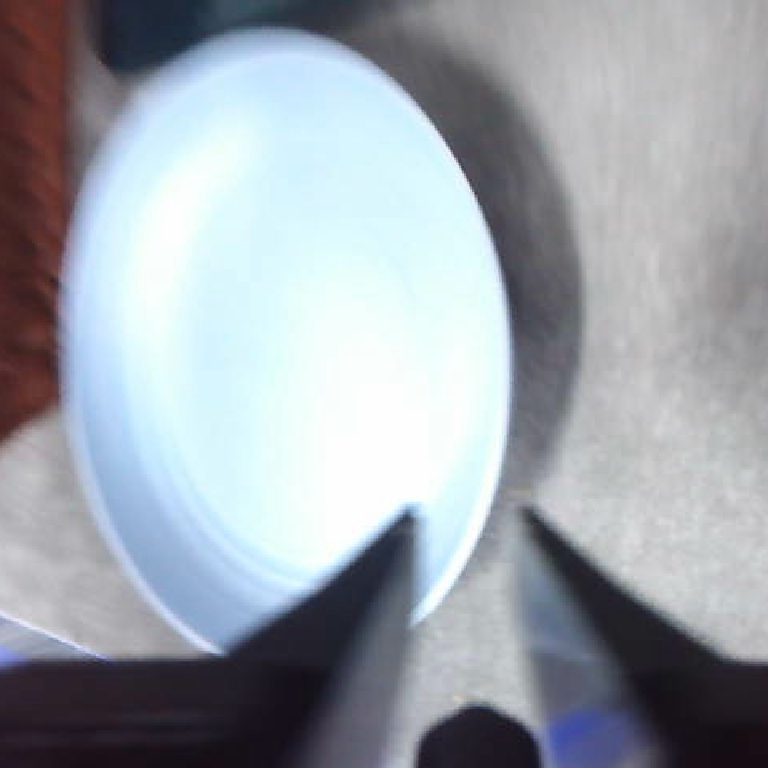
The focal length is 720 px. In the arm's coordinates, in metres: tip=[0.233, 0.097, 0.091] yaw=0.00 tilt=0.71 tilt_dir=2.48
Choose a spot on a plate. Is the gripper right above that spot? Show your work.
Plate: pixel (263, 320)
Spot straight below the gripper: (640, 507)
Offset right in the picture ≈ -0.135 m
Offset up in the picture ≈ 0.056 m
Picture right, in the arm's axes = (cos(yaw), sin(yaw)) = (cos(0.00), sin(0.00)) = (1.000, 0.000)
Picture up, in the arm's axes = (-sin(yaw), cos(yaw)) = (0.000, 1.000)
Move = offset right × picture right + offset up × picture up = -0.135 × (1.000, 0.000) + 0.056 × (0.000, 1.000) = (-0.135, 0.056) m
Target = tip + move = (0.233, 0.097) + (-0.135, 0.056) = (0.098, 0.153) m
Distance to move = √((-0.135)² + 0.056²) = 0.146 m
Lined up (within 0.02 m)? 0.146 ≥ 0.02, so no
